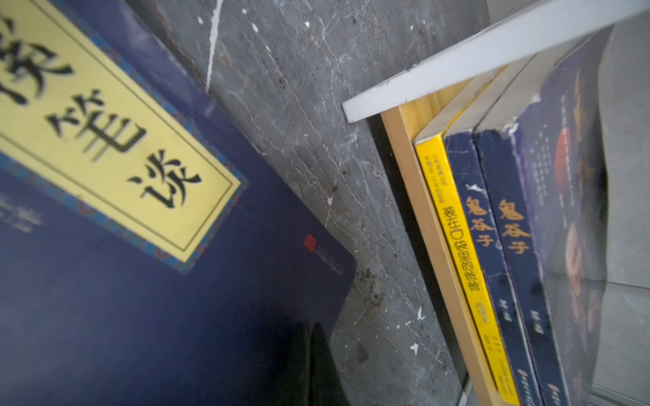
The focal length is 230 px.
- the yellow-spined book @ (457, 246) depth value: 13.1 centimetres.
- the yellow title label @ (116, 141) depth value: 6.6 centimetres.
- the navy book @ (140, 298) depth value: 6.8 centimetres.
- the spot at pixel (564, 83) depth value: 11.6 centimetres.
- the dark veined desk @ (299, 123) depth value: 11.9 centimetres.
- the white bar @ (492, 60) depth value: 8.4 centimetres.
